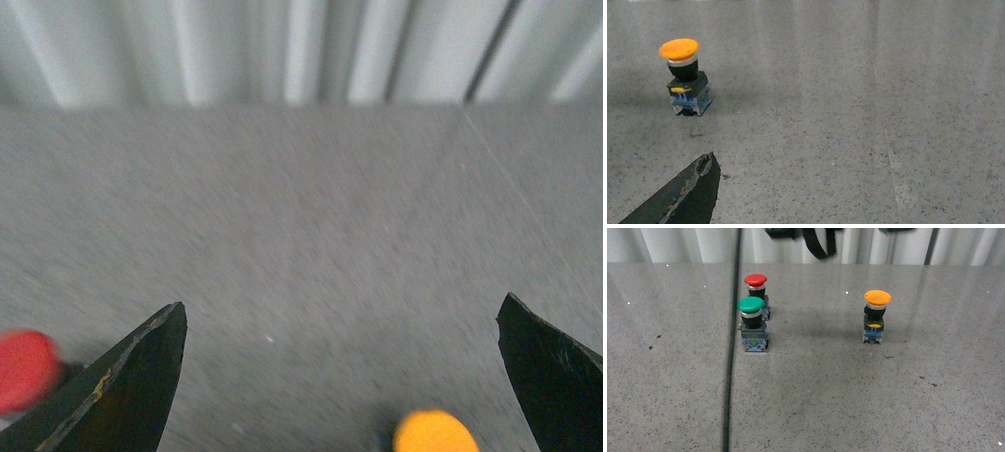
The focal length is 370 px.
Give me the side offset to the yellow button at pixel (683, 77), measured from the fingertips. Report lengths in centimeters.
15.2 cm left.
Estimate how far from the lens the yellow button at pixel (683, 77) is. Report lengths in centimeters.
About 36.7 cm.
